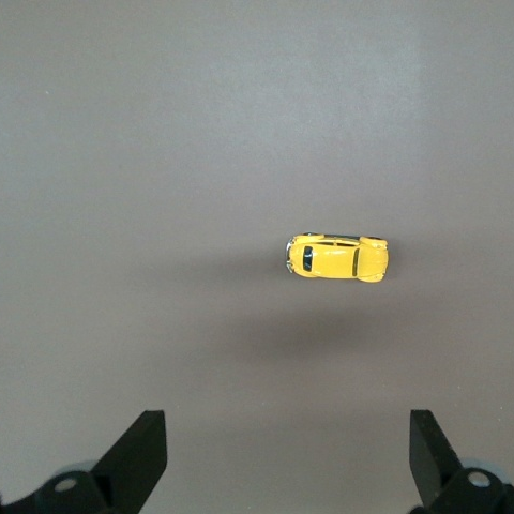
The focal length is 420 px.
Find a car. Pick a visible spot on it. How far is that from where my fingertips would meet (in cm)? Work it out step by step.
Where the fingertips would meet: pixel (288, 418), depth ≈ 16.4 cm
Car: pixel (338, 258), depth ≈ 42.6 cm
Forward = object depth - fingertip depth = 42.6 - 16.4 = 26.2 cm
Right of the fingertips ≈ 3.5 cm
Down from the fingertips ≈ -6.5 cm
Distance = sqrt(forward^2 + right^2 + down^2) = sqrt(26.2^2 + 3.5^2 + (-6.5)^2) = 27.2 cm
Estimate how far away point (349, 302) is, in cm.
47.1
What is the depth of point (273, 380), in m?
0.490
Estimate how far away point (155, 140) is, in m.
0.432
